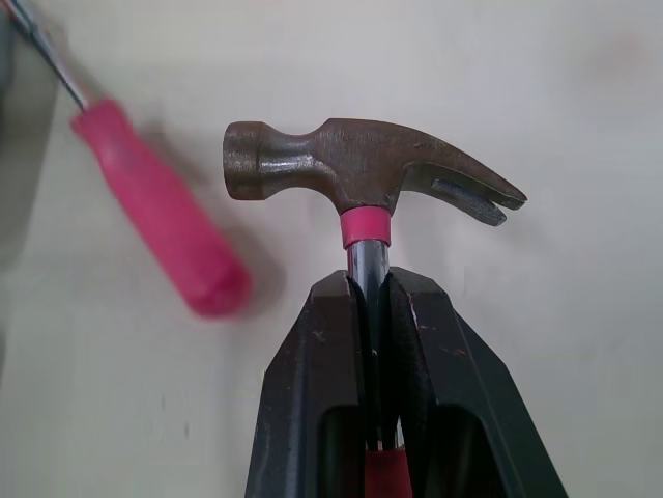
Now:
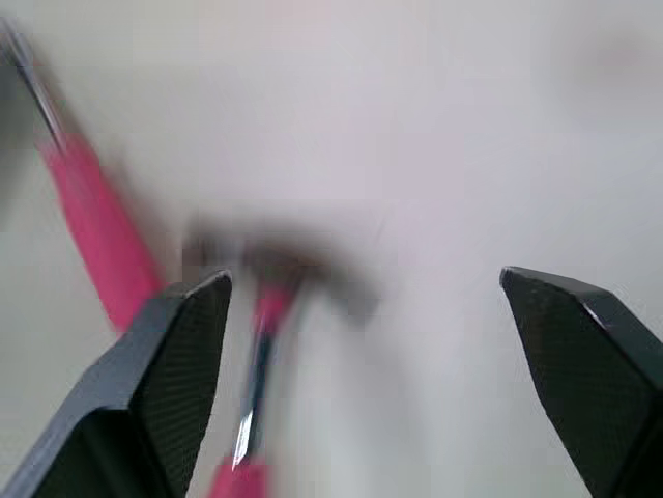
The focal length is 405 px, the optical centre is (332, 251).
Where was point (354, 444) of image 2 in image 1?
hidden
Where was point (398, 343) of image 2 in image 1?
[513, 248]
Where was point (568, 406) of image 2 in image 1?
on the gripper
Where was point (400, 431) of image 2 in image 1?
[540, 349]
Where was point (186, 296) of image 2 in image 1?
on the gripper
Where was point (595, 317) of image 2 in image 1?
on the gripper
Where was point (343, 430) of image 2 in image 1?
hidden
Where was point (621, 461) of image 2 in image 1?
on the gripper
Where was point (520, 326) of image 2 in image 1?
on the gripper
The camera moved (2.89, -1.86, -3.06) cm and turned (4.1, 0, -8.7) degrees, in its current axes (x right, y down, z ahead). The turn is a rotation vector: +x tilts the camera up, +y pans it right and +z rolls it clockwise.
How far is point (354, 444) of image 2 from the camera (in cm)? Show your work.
In image 1: hidden, so can't triangulate
Estimated depth ≈ 13.9 cm
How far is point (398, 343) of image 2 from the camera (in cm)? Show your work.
In image 1: (513, 248)
Lens distortion: small
With the camera's turn undone = (513, 248) rotated by (-4.1, 0, 8.7) degrees = (510, 304)
Shift in x = 510 - 398 = 112 px
Pixels from centre = 510 - 332 = 178 px
Depth = (focal length × move right - pixels from centre × move ahead) / shift = (405 × 2.89 - 178 × (-3.06)) / 112 = (1170.45 - (-544.68)) / 112 = 1715.13 / 112 = 15.3 cm
